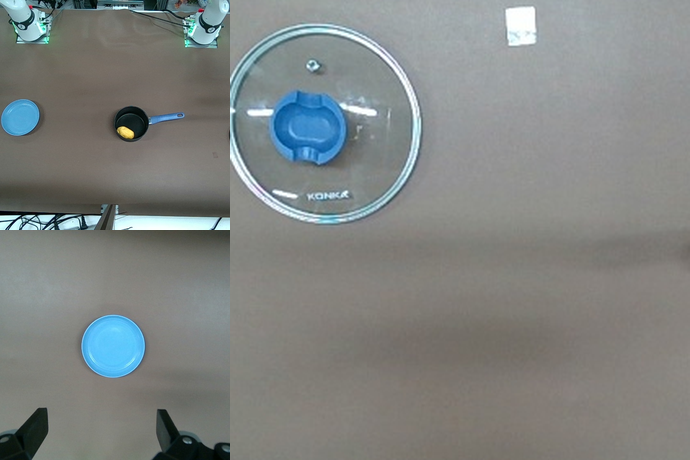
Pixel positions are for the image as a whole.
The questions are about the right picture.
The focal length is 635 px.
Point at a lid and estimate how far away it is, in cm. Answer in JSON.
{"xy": [322, 125], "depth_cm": 51.5}
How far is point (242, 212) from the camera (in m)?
0.577
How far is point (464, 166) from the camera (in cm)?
57.2
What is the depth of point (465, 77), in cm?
55.4
